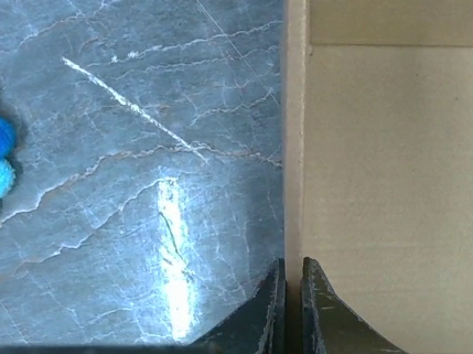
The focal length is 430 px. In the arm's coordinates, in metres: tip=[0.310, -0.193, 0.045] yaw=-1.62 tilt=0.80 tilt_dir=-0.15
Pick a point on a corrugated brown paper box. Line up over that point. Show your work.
Corrugated brown paper box: at (466, 103)
Where the gripper would land: (289, 255)
Gap right in the picture ≈ 0.074 m
Gap up in the picture ≈ 0.063 m
Picture right, in the arm's axes = (cos(yaw), sin(yaw)) = (cos(-1.62), sin(-1.62)) = (-0.049, -0.999)
Picture up, in the arm's axes = (-sin(yaw), cos(yaw)) = (0.999, -0.049)
Move = gap right * picture right + gap up * picture up = 0.074 * (-0.049, -0.999) + 0.063 * (0.999, -0.049) = (0.059, -0.077) m
New position = tip + move = (0.310, -0.193) + (0.059, -0.077) = (0.369, -0.270) m
Distance to move = sqrt(0.059^2 + (-0.077)^2) = 0.097 m
Lined up already (within 0.02 m)? 0.097 >= 0.02, so no
